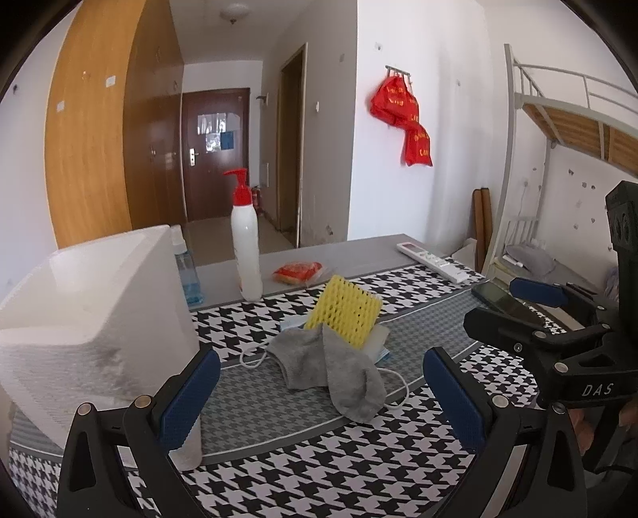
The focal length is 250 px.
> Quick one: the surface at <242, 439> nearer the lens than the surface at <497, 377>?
yes
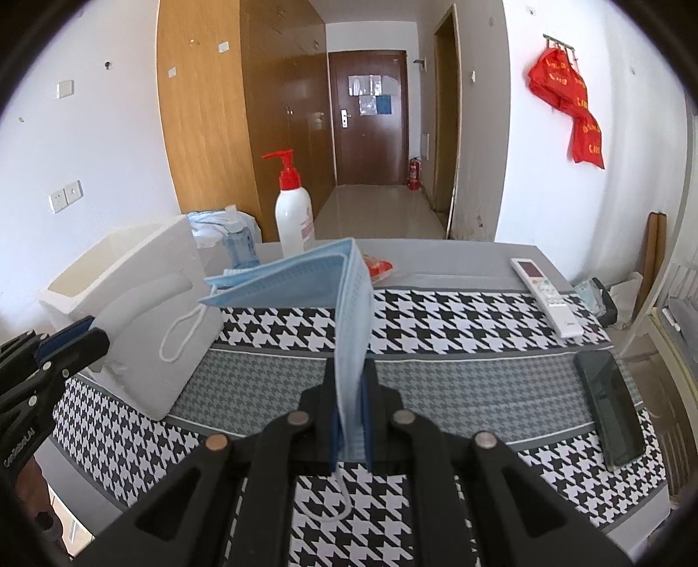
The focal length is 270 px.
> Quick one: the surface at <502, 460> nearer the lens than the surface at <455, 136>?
yes
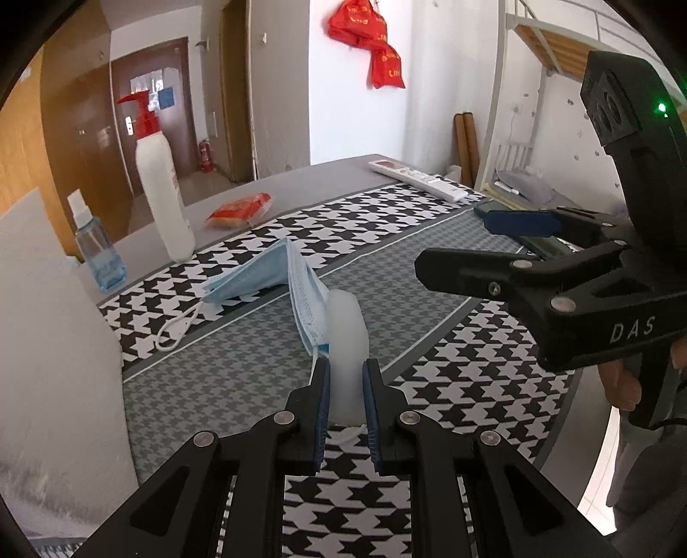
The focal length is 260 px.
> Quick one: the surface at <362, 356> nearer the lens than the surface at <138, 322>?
yes
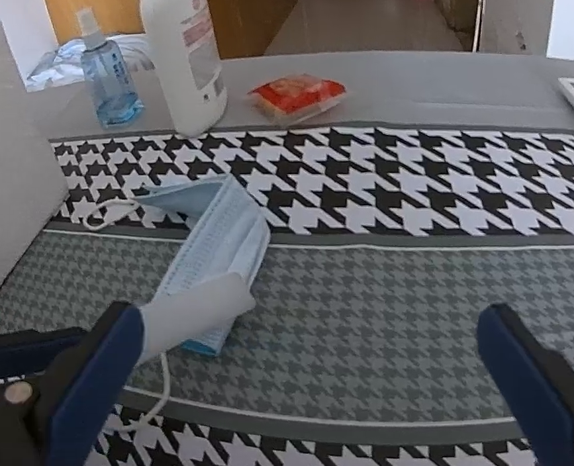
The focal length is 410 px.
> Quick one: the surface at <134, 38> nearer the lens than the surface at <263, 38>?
yes
